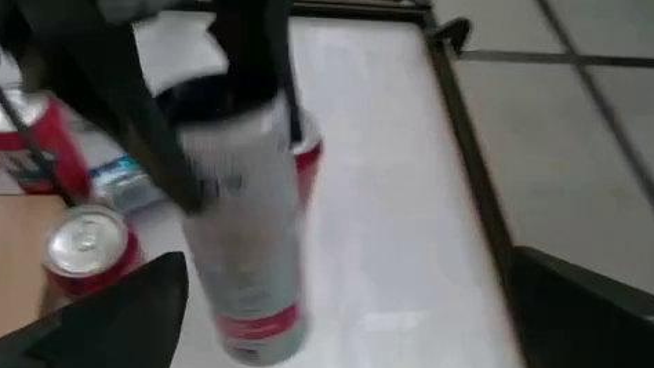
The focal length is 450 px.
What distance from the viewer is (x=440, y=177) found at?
535mm

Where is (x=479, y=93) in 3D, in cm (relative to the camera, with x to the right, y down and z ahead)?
(67.2, -40.2, 204.3)

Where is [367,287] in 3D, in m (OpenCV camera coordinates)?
(0.039, 0.102, 0.442)

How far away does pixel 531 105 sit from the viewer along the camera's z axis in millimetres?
2049

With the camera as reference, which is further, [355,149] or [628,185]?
[628,185]

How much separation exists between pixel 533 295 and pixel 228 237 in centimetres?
13.0

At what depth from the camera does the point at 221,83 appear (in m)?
0.188

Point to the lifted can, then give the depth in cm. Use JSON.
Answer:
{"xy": [243, 230], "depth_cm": 19.2}

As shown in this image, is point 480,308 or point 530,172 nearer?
point 480,308

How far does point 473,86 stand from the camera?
2.063m

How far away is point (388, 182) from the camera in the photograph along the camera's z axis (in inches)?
20.38

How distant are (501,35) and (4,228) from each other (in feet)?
7.871

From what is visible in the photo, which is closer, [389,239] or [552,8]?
[389,239]

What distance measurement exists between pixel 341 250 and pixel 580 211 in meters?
1.589

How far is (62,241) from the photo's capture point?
0.952 ft

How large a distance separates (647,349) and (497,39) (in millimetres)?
2480

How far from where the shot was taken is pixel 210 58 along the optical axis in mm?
591

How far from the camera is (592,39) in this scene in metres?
2.427
